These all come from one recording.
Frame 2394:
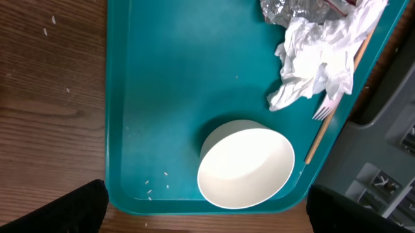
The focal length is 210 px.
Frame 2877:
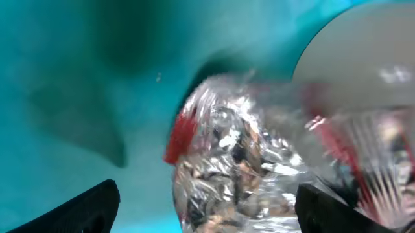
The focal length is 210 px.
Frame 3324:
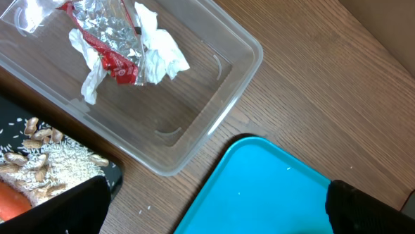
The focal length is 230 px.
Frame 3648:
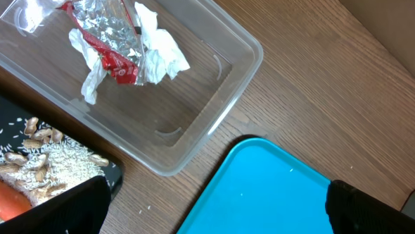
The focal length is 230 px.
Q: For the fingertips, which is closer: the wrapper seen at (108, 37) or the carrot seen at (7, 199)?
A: the wrapper
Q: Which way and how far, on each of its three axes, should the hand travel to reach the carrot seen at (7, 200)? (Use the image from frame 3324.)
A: 26.5cm left, then 15.7cm down, then 13.2cm forward
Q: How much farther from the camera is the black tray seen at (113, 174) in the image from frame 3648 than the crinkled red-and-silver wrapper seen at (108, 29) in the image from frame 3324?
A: 4.7cm
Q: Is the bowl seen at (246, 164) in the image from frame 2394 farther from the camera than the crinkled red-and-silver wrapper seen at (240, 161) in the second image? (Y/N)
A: Y
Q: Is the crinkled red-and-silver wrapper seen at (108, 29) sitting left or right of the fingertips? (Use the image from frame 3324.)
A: left
